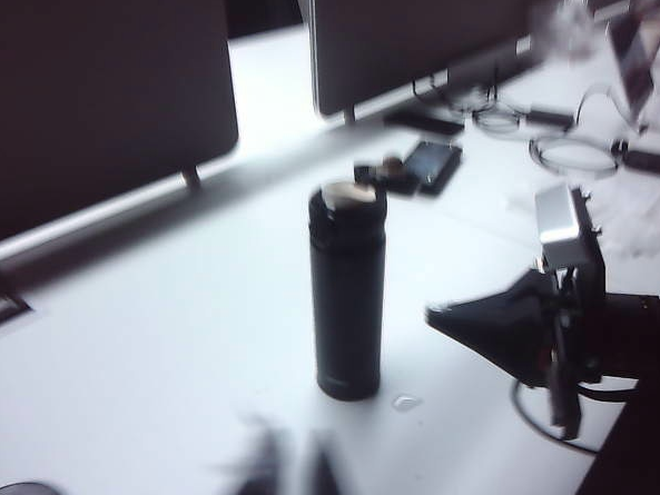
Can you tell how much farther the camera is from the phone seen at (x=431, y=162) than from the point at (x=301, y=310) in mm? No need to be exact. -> About 265 mm.
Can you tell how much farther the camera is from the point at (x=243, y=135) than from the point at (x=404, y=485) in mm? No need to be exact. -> About 619 mm.
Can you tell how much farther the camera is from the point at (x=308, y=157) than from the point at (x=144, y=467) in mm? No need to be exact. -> About 508 mm.
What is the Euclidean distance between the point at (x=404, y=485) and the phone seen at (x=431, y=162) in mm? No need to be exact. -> About 568 mm.
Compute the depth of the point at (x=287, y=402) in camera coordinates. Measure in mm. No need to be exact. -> About 484 mm.
